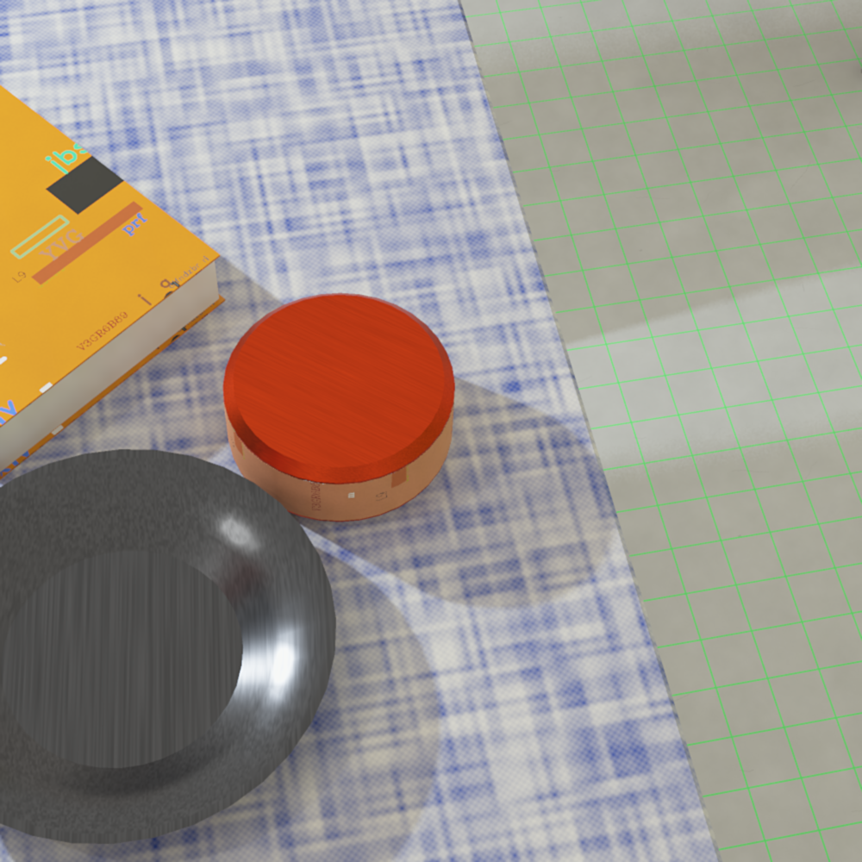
direct distance the plate at [150, 643]–the can at [340, 406] (meters) = 0.11
relative depth the spot at [540, 62] wrt the can at [340, 406] (meters) = 1.38
the plate at [150, 643] range from camera (meters) = 0.62
the spot at [329, 645] depth from viewpoint (meters) = 0.60
